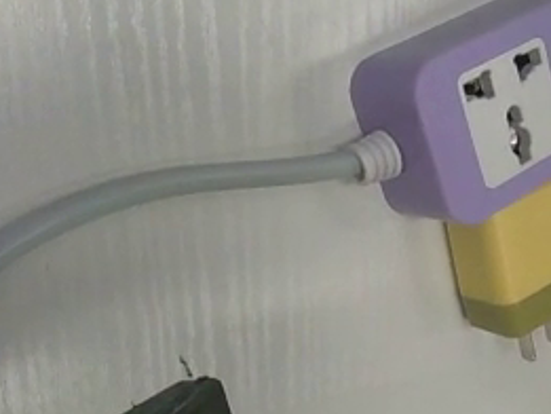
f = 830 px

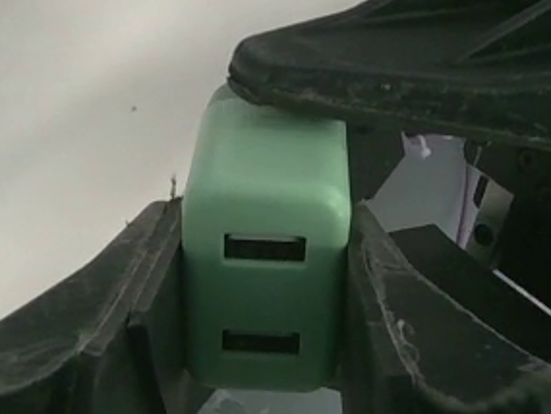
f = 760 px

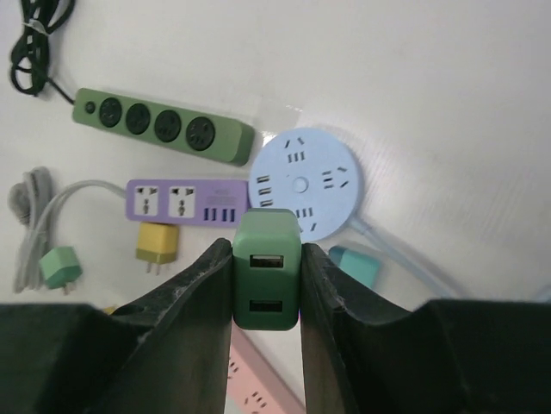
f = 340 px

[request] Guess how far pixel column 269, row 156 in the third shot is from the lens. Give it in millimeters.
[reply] Looks like 331 mm.
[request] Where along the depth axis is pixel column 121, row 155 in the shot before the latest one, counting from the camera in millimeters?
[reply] I'd say 362 mm.
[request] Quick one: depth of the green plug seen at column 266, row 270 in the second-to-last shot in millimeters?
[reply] The green plug seen at column 266, row 270 in the second-to-last shot sits about 105 mm away.
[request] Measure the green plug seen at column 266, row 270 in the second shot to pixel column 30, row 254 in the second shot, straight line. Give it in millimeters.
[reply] It comes to 255 mm.
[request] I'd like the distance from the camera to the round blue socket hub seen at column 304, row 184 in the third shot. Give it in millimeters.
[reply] About 317 mm.
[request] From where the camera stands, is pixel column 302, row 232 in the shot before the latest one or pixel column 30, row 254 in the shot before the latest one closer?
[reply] Pixel column 302, row 232 in the shot before the latest one is closer.
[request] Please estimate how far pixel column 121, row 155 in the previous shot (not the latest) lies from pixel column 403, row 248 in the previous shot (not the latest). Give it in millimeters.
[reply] Roughly 204 mm.
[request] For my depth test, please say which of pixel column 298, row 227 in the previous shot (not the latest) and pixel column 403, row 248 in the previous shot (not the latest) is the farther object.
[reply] Pixel column 403, row 248 in the previous shot (not the latest) is more distant.
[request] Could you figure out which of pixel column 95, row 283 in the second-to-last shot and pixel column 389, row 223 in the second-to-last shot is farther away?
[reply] I think pixel column 389, row 223 in the second-to-last shot.
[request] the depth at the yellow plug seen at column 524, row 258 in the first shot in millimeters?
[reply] Roughly 245 mm from the viewpoint.
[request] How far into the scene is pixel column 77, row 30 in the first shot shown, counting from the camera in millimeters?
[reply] Estimated at 208 mm.
